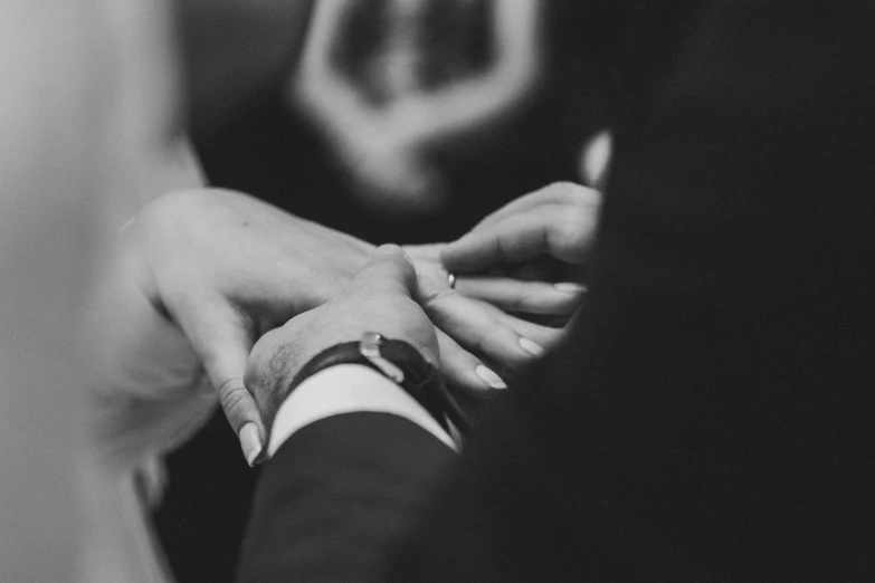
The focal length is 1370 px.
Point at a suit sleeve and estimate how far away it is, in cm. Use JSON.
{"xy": [342, 497], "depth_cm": 53.4}
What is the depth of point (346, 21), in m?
0.641
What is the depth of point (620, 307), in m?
0.432
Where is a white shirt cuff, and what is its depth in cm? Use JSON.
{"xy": [348, 400], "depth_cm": 56.7}
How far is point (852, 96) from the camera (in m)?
0.405
